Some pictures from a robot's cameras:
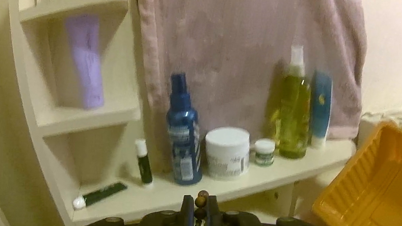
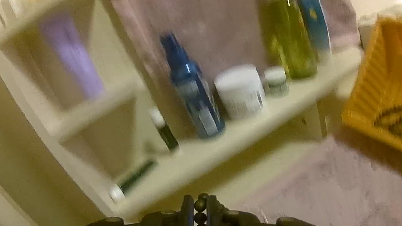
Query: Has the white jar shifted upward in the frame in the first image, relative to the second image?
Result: no
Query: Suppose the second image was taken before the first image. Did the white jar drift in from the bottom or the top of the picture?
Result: the top
